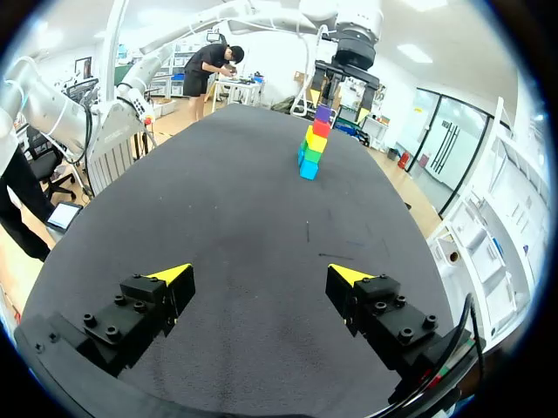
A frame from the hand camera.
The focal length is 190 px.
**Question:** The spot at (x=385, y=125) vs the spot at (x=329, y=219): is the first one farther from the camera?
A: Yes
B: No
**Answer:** A

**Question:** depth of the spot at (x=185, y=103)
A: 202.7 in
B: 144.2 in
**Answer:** B

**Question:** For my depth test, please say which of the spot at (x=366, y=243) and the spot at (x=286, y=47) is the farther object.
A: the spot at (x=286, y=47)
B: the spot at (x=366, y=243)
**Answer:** A

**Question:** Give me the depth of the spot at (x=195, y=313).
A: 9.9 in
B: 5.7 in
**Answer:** B

